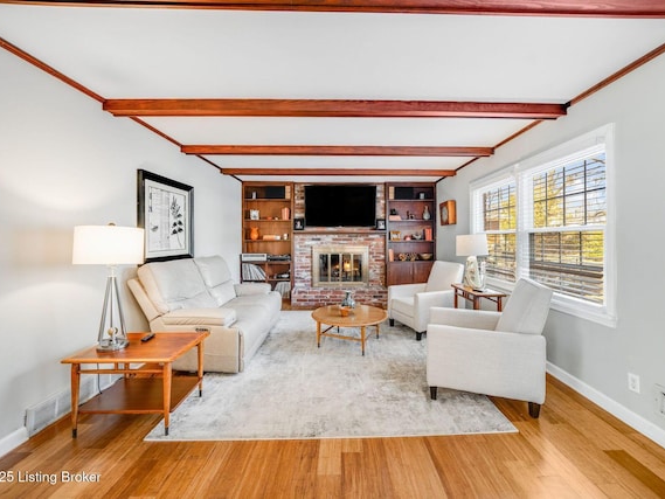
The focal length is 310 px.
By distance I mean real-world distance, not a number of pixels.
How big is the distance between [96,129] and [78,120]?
0.16m

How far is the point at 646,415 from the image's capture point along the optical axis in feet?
6.17

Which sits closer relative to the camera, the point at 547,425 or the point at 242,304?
the point at 547,425

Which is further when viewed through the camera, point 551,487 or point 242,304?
point 242,304

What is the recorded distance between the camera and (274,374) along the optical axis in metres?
2.83

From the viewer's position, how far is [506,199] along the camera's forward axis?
3717mm

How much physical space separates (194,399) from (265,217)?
4.21m

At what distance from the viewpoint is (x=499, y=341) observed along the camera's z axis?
212 centimetres

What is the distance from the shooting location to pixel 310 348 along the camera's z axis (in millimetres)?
3474

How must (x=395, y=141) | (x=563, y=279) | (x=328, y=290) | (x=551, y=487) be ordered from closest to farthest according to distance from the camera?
(x=551, y=487)
(x=563, y=279)
(x=395, y=141)
(x=328, y=290)

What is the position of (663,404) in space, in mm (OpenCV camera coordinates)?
(2013, 945, 1787)

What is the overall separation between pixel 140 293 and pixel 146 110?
159 centimetres

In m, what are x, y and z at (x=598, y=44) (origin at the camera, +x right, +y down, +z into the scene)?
(1.58, -1.21, 1.76)

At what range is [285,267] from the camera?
20.4 feet

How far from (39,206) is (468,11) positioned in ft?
9.13

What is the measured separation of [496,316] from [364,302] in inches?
134

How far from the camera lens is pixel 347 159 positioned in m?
4.37

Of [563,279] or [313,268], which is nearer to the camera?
[563,279]

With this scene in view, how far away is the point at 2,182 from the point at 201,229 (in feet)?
8.22

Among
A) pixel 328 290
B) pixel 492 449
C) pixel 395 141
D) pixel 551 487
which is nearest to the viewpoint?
pixel 551 487

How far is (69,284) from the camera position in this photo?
7.64 ft

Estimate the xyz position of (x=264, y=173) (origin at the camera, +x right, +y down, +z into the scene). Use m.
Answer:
(-1.10, -1.25, 5.09)

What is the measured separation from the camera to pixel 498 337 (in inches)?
83.9
